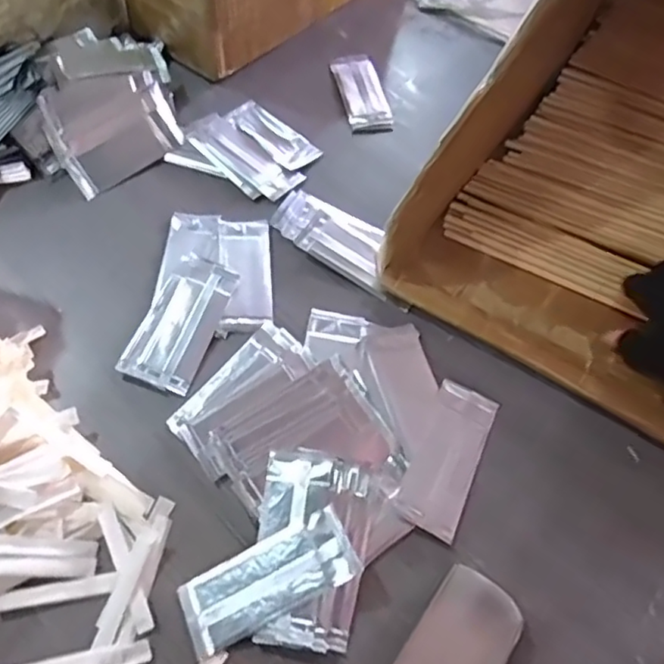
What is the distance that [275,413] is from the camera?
0.485 metres

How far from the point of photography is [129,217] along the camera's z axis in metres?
0.609

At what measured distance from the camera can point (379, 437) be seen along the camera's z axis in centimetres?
48.3

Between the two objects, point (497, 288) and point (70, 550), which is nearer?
point (70, 550)

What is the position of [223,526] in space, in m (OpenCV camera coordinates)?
(-0.081, 0.143, 0.455)

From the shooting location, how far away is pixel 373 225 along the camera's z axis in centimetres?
60.0

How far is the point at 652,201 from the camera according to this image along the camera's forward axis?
61.1 cm

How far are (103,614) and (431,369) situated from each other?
31.1cm

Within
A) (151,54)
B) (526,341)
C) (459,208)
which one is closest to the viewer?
(526,341)

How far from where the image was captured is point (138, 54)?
0.661 m

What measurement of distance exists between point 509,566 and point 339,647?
0.135 meters

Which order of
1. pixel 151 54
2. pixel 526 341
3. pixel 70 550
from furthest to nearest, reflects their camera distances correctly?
pixel 151 54 → pixel 526 341 → pixel 70 550

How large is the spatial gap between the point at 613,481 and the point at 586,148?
0.340 metres

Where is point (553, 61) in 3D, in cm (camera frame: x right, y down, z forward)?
(22.0, -27.1, 60.3)

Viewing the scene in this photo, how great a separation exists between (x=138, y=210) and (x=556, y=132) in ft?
1.467

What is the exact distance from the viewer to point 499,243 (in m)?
0.578

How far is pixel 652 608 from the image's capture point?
44.8cm

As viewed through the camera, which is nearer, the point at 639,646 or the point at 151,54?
the point at 639,646

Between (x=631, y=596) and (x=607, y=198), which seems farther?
(x=607, y=198)

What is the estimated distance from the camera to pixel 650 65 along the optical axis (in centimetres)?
65.0

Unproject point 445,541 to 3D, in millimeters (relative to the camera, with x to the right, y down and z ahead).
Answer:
(80, 150, 457)

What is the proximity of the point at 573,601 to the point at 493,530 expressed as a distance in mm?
66
